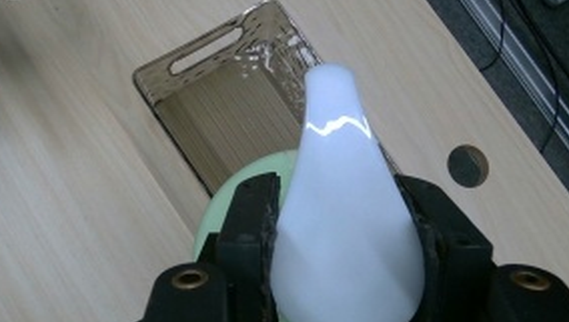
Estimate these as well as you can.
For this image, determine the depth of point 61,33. 47.6cm from the camera.
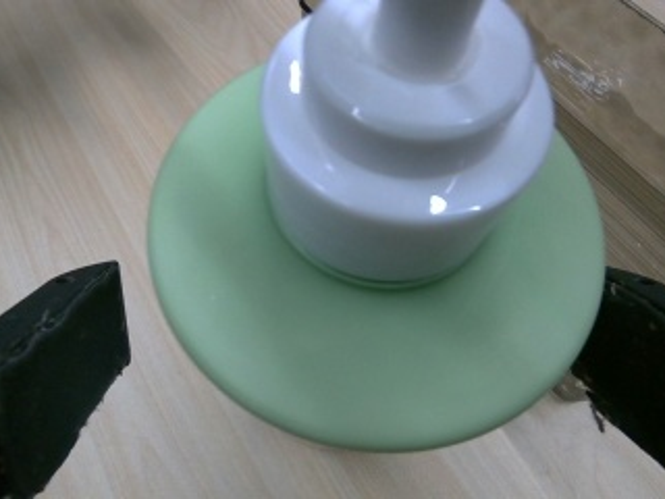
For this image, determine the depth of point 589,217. 8.1cm from the camera.
